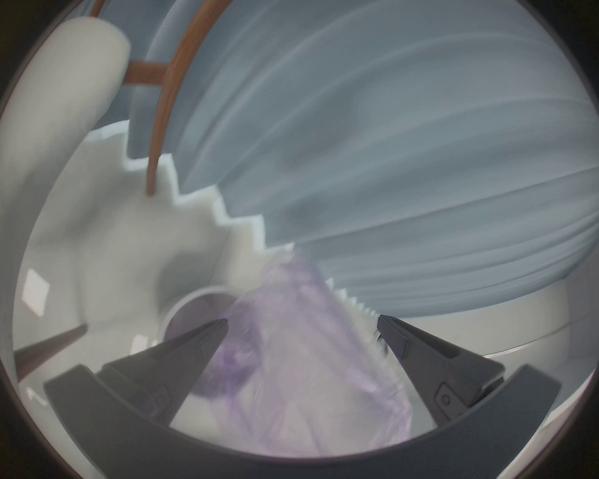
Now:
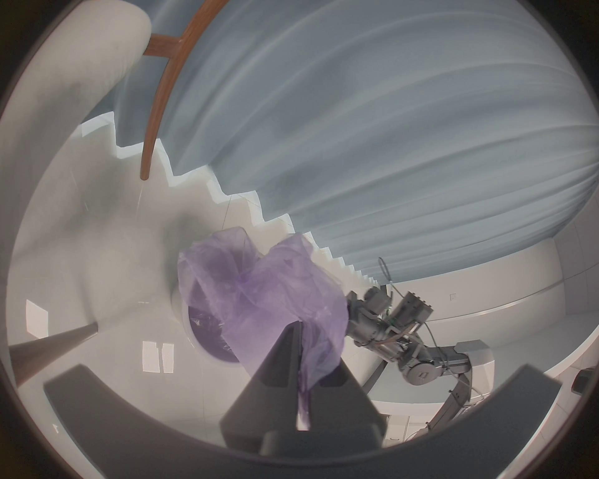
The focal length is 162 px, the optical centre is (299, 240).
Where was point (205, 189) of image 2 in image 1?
[209, 210]
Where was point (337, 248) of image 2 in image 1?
[341, 281]
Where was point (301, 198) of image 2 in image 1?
[305, 233]
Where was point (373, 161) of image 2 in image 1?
[385, 202]
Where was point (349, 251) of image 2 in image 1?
[353, 284]
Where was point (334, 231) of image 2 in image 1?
[340, 265]
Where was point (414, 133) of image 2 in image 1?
[433, 175]
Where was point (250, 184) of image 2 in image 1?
[255, 210]
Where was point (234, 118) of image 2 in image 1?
[239, 145]
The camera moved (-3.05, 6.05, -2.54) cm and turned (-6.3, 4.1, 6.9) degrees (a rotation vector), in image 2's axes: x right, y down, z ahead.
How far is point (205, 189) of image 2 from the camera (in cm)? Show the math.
Match in image 1: (209, 210)
Lens distortion: too large to triangulate
Depth ≈ 50.3 cm
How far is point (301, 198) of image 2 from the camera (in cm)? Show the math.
Match in image 1: (305, 233)
Lens distortion: small
With the camera's turn undone = (305, 233) rotated by (6.3, -4.1, -6.9) degrees = (291, 215)
Parallax in y = 215 - 198 = 17 px
Pixels from centre = 215 - 240 = -25 px
Depth = (focal length · move down - pixels from centre · move ahead) / parallax = (162 · 6.05 - (-25) · (-2.54)) / 17 = (980.1 - 63.5) / 17 = 916.6 / 17 = 53.9 cm
